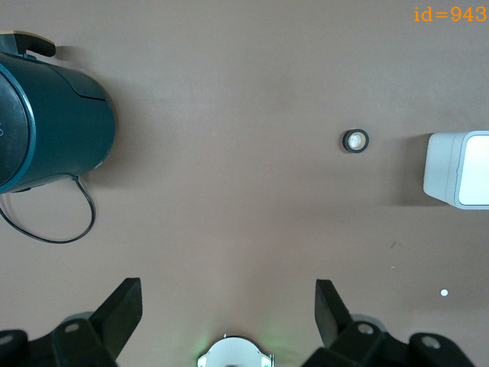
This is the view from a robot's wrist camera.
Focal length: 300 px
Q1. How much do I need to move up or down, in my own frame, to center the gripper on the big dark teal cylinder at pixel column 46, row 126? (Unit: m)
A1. up: 0.127

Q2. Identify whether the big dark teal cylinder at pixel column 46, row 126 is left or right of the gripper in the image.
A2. left

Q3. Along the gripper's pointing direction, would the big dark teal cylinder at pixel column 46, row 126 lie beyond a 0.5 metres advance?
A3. no

